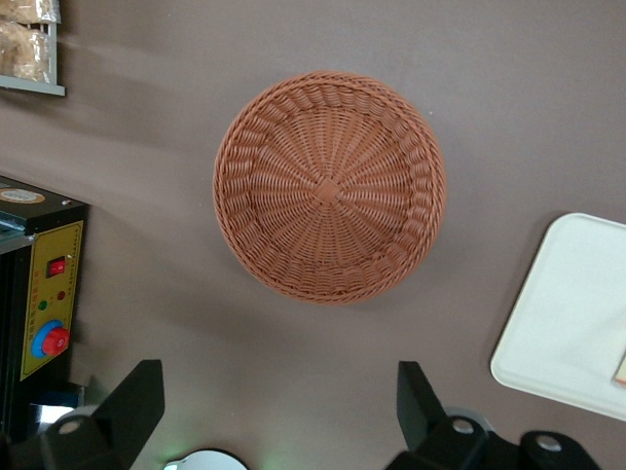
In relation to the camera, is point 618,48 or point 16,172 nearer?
point 618,48

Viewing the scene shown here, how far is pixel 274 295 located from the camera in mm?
603

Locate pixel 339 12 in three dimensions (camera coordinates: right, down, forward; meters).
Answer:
(0.034, -0.278, 0.499)

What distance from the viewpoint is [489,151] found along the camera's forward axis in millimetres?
513

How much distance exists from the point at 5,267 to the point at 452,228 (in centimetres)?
58.1

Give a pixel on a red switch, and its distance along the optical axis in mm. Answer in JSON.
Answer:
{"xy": [57, 266], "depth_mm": 571}

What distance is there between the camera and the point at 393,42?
49.9 cm

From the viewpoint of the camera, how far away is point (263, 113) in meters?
0.499

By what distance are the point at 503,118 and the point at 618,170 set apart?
157mm

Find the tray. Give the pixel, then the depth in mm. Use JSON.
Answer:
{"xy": [578, 306], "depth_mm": 543}

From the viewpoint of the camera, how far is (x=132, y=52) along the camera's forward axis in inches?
21.49

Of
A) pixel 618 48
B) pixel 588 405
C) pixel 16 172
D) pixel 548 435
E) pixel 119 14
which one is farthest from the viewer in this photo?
pixel 16 172

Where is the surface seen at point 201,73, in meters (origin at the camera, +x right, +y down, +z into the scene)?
(-0.150, -0.218, 0.539)

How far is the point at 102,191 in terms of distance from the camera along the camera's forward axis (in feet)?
1.973

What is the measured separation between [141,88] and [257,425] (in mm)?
554

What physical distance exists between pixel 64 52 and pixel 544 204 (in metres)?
0.688

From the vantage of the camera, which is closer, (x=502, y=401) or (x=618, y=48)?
(x=618, y=48)

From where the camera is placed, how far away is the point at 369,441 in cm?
64.1

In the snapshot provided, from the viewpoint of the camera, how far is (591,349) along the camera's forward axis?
0.555 metres
